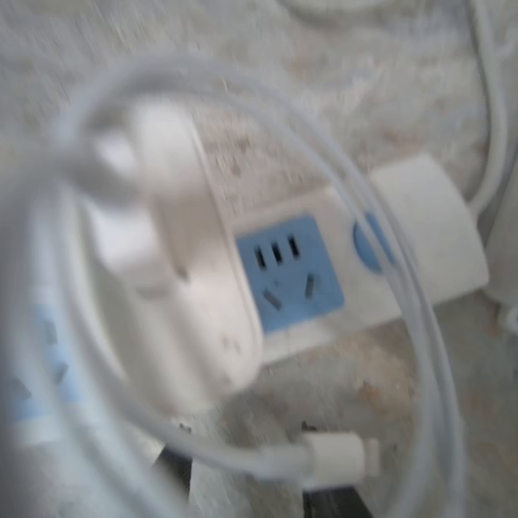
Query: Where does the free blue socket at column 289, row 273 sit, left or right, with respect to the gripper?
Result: Right
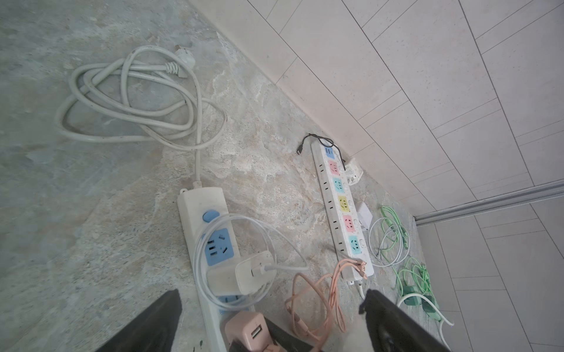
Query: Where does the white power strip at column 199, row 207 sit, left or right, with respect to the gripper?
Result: Left
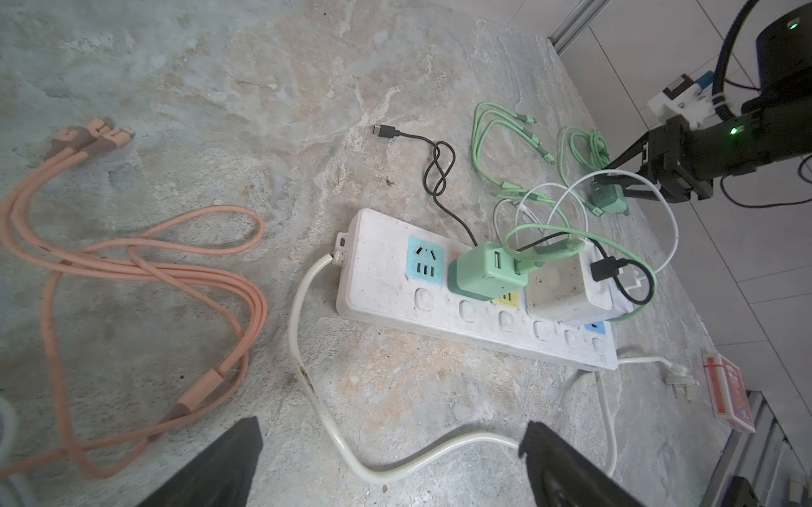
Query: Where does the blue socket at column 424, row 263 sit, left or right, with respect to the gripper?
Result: Right
